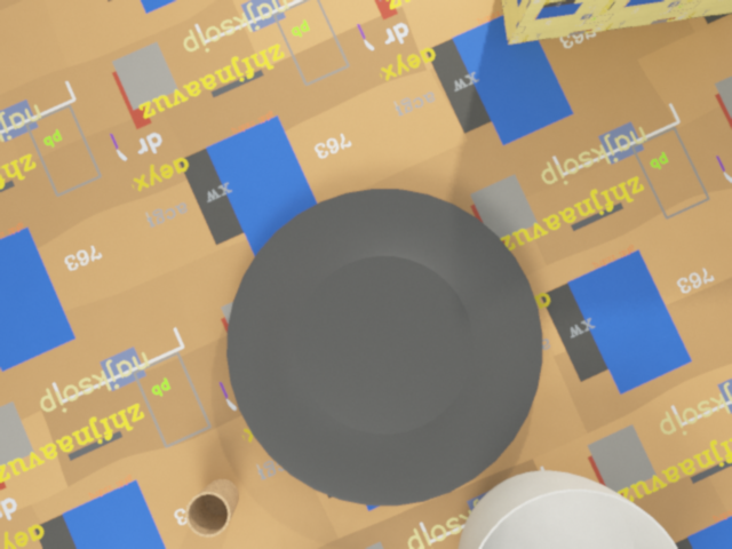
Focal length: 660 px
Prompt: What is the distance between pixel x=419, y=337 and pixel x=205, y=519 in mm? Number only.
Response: 203

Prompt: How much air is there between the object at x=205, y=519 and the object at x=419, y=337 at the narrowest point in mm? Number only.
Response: 36

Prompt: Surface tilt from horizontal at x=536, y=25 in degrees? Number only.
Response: 90

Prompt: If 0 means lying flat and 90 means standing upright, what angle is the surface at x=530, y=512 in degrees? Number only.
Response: 0

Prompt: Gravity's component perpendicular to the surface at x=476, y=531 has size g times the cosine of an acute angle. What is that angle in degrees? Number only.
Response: 88

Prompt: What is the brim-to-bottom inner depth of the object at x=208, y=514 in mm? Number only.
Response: 37

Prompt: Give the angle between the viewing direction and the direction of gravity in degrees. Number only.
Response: 3

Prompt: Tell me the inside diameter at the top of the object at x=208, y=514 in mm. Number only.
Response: 27

